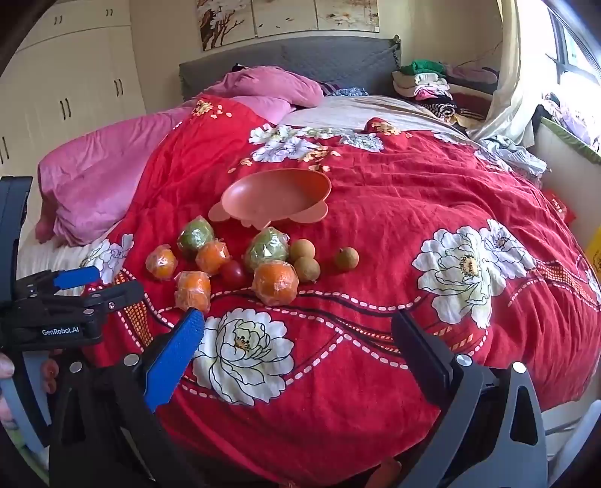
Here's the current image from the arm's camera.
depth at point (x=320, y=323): 18 centimetres
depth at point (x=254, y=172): 40 centimetres
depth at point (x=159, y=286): 23 centimetres
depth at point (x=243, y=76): 82 centimetres
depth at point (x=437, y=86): 114 centimetres
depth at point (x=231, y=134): 52 centimetres
